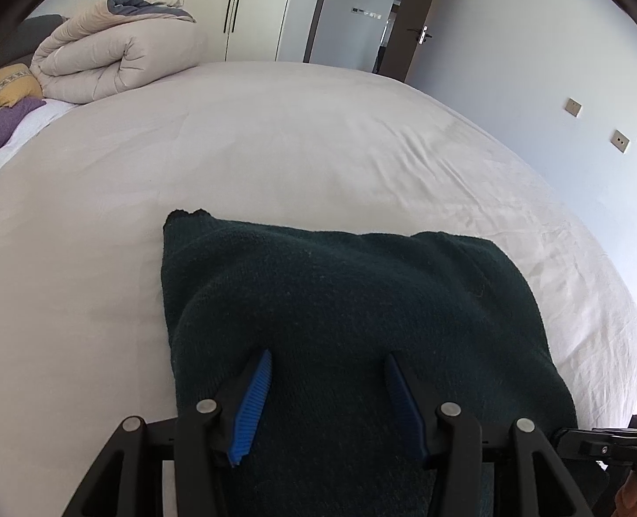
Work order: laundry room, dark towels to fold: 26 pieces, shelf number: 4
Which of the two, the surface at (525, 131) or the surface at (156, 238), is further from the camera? Looks like the surface at (525, 131).
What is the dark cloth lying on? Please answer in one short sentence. The dark cloth is lying on a bed with a pale sheet.
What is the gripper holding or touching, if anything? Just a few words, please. A dark green cloth
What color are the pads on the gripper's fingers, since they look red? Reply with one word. Blue
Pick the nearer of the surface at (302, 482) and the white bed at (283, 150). The surface at (302, 482), I think.
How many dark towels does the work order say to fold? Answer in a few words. 26 pieces
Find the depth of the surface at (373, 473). The depth is 7.4 cm.
